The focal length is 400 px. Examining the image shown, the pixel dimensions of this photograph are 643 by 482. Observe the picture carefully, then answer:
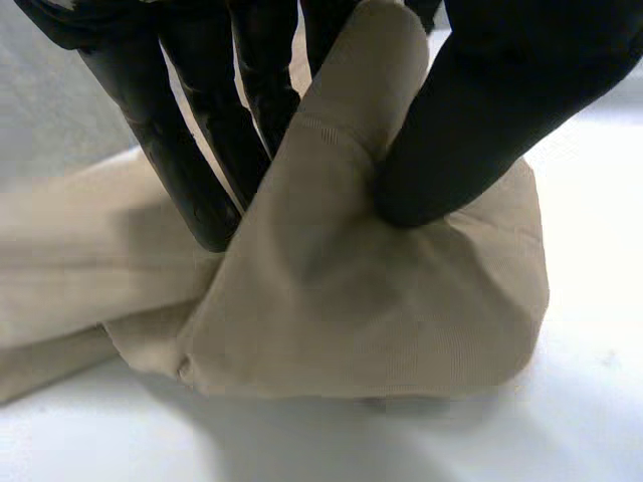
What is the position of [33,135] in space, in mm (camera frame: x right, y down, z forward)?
(-445, -169, 602)

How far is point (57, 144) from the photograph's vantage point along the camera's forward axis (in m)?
0.62

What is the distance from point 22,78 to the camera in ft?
1.89

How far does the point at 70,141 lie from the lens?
631 mm

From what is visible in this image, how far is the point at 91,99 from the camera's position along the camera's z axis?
62.9 cm

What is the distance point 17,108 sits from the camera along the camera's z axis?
582 millimetres

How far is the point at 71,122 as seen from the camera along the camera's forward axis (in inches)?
24.57

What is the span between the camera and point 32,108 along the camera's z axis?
59.2cm

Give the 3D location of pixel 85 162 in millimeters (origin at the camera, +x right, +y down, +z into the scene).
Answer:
(-393, -137, 651)

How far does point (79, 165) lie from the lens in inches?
25.50

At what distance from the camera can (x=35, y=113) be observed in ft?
1.95
